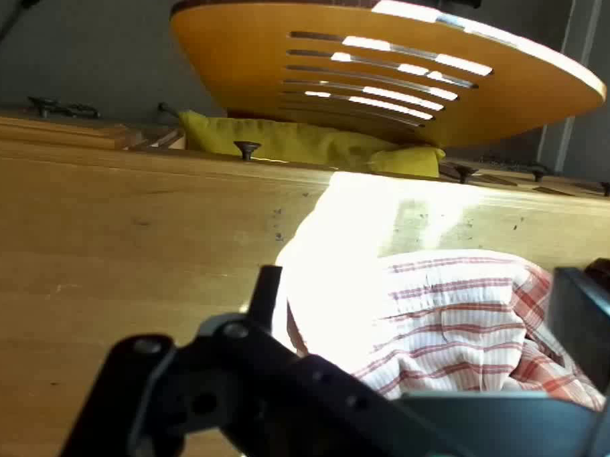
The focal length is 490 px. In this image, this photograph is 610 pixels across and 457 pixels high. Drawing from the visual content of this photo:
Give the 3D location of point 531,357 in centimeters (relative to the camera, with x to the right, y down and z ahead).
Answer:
(23.0, 13.1, 49.0)

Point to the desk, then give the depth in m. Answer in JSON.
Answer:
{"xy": [57, 270], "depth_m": 0.472}

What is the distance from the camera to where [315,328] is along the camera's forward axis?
51.0 cm

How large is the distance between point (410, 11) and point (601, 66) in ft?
3.312

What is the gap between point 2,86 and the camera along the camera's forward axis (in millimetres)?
1341

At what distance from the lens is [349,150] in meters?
0.769

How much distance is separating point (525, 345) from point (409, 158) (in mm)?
331

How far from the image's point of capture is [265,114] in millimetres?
743

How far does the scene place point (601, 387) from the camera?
12.7 cm

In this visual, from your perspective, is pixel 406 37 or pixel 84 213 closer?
pixel 406 37

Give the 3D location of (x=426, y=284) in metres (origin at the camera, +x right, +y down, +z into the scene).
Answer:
(0.127, 0.058, 0.506)

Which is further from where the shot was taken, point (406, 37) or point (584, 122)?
point (584, 122)

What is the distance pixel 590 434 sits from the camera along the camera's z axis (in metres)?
0.075

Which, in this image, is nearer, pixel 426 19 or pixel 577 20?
pixel 426 19

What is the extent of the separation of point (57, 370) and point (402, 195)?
0.386 metres

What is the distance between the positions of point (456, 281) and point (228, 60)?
330 millimetres

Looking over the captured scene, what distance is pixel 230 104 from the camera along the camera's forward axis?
697 millimetres

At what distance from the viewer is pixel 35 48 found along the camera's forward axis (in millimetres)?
1328
